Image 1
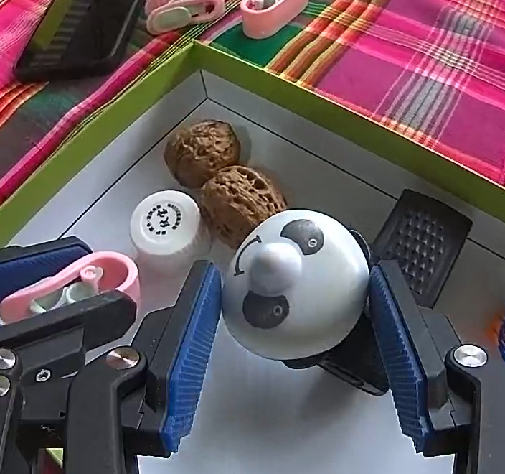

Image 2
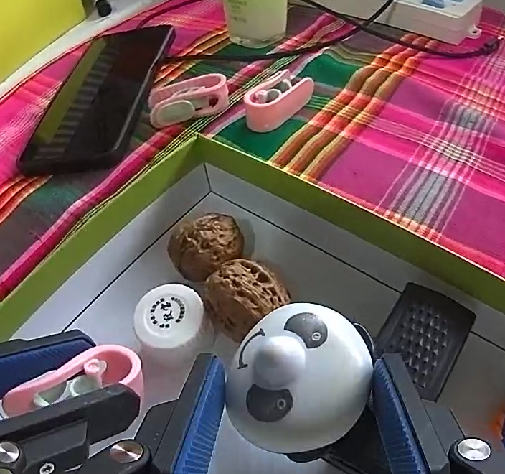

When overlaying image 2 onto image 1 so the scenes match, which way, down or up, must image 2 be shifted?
Up.
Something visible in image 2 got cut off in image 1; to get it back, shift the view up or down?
Up.
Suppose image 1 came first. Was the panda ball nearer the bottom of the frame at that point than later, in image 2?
No.
